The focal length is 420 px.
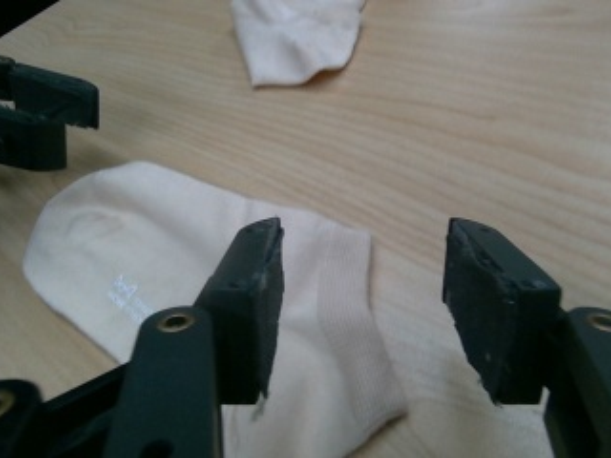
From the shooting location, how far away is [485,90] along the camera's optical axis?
0.194m

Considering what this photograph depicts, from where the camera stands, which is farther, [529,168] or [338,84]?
[338,84]

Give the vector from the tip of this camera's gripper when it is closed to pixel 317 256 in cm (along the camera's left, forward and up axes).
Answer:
(1.1, 4.9, -0.4)

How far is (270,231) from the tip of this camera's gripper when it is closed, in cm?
3.1

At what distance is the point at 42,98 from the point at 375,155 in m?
0.167

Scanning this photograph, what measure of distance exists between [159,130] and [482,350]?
8.80 inches

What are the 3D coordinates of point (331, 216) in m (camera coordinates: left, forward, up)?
(-0.011, 0.174, 0.005)

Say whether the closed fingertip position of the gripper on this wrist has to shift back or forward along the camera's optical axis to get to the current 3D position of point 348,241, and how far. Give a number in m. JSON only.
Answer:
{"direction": "forward", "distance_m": 0.051}

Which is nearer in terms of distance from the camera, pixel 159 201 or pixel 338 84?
pixel 159 201

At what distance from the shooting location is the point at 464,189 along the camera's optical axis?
0.163 metres

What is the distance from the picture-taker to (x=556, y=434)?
0.204 ft

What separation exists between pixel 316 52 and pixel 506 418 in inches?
7.74

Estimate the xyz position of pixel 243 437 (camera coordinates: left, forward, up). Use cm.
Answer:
(1.9, 12.8, -6.4)

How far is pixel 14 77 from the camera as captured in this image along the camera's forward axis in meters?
0.207

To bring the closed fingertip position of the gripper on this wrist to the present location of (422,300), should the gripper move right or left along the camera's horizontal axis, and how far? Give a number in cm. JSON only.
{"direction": "right", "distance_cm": 2.5}

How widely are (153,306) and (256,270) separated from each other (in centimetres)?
11.0

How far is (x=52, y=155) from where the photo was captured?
0.187 metres

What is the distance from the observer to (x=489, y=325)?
72 millimetres

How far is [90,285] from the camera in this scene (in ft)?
0.610

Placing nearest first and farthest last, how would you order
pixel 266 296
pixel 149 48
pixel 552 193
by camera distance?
pixel 266 296 → pixel 552 193 → pixel 149 48

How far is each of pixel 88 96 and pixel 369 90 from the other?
14.2cm

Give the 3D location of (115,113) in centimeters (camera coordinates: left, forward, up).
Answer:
(12.1, 27.4, 7.4)

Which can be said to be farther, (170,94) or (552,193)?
(170,94)

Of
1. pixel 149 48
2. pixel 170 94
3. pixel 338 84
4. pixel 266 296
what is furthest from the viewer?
pixel 149 48

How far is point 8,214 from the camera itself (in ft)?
0.780

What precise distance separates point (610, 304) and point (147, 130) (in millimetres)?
242

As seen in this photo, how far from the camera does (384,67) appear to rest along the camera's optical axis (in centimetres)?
22.6
